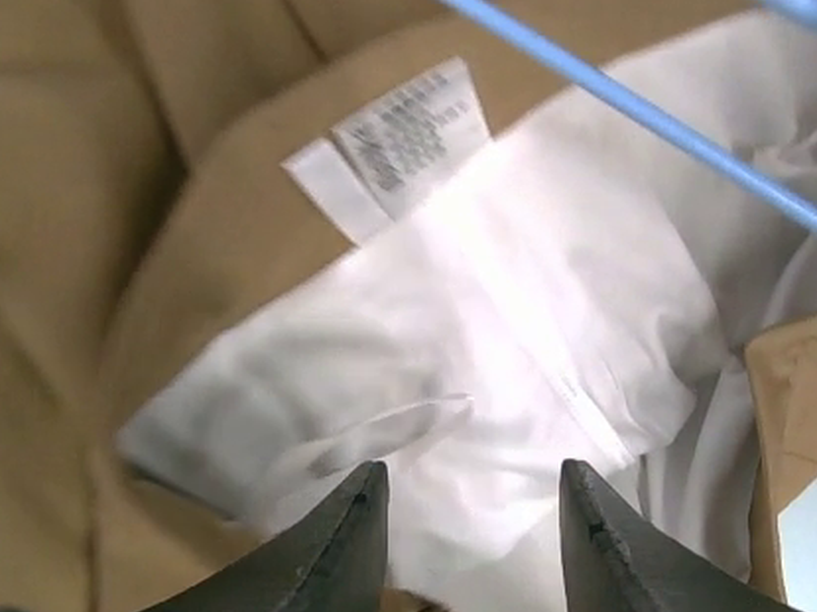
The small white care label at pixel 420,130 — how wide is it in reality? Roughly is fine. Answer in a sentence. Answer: Width-wise, the small white care label at pixel 420,130 comes in at 3 cm.
